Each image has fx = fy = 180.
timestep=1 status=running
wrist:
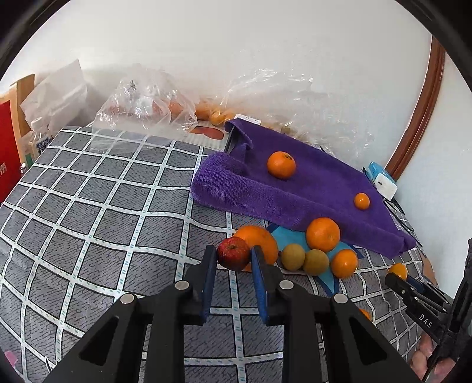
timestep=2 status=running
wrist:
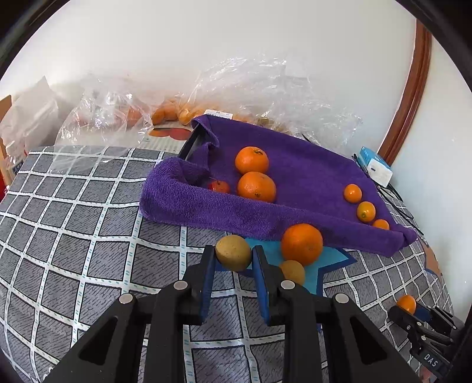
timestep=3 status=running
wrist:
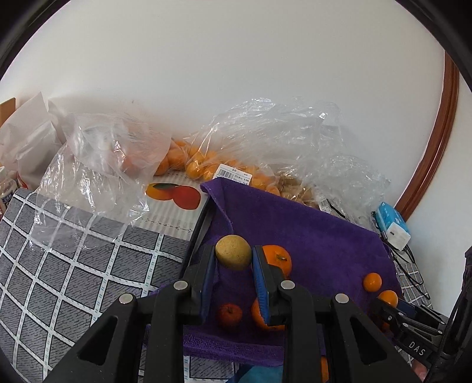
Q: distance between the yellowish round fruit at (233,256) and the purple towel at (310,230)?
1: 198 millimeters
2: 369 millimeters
1
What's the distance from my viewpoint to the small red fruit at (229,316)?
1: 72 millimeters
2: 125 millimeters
2
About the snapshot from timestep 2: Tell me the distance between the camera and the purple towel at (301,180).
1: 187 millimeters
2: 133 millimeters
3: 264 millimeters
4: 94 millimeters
3
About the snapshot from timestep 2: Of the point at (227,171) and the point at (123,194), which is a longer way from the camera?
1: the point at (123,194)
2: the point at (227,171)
2
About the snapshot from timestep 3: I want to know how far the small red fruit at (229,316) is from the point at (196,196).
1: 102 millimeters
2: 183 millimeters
2
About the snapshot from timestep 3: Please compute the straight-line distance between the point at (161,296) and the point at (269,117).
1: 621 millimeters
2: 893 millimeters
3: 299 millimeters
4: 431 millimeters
3
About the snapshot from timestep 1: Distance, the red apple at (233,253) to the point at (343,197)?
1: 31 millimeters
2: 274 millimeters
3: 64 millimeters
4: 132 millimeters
2
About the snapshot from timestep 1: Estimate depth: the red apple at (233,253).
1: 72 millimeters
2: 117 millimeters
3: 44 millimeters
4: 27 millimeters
2
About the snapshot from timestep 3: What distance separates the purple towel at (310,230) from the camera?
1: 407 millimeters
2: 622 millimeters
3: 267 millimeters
3
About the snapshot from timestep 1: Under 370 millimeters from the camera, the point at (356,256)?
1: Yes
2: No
1
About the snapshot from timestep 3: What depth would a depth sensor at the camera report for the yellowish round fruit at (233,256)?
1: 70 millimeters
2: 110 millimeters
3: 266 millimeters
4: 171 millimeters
2
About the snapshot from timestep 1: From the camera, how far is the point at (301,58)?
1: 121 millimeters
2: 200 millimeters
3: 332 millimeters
3
